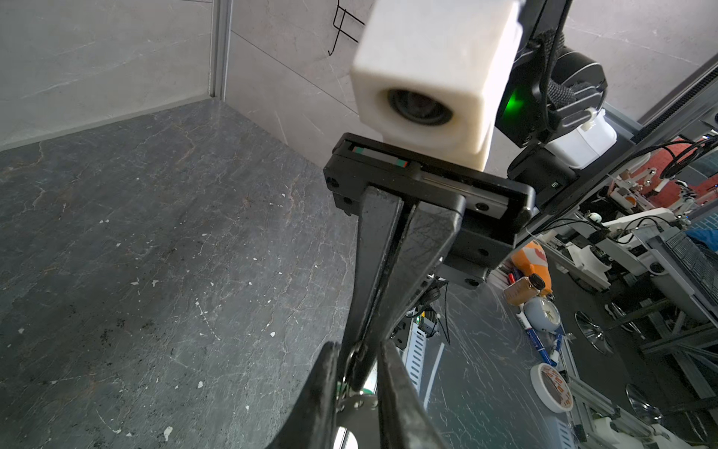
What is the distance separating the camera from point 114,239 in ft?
1.37

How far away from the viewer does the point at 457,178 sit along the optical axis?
4.87 inches

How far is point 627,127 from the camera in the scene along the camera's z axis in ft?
1.69

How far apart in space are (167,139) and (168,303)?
39.7 centimetres

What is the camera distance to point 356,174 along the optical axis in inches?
4.94

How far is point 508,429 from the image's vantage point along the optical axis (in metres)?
0.52

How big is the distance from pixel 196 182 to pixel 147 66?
0.993ft

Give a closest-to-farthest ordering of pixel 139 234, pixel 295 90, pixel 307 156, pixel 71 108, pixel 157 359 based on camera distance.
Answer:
pixel 157 359, pixel 139 234, pixel 71 108, pixel 295 90, pixel 307 156

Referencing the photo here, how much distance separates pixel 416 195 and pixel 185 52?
83.3cm

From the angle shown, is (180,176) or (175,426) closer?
(175,426)

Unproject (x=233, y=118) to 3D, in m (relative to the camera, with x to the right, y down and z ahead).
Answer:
(-0.381, -0.302, 0.750)

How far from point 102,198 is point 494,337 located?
89.1 centimetres

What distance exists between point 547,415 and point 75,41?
119.4 cm

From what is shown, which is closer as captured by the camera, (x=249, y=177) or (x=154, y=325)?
(x=154, y=325)

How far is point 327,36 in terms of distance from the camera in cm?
63.4

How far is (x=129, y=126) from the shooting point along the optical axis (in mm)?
568

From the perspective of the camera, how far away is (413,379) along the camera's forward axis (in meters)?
0.50

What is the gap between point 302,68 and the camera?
2.296 ft

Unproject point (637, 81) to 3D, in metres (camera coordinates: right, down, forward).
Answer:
(0.557, -0.267, 0.490)

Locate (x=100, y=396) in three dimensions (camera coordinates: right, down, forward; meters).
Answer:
(-0.313, 0.194, 0.313)

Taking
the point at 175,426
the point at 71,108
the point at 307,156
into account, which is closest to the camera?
the point at 175,426

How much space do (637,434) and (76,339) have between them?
45.11 inches

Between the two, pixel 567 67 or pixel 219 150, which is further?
pixel 219 150
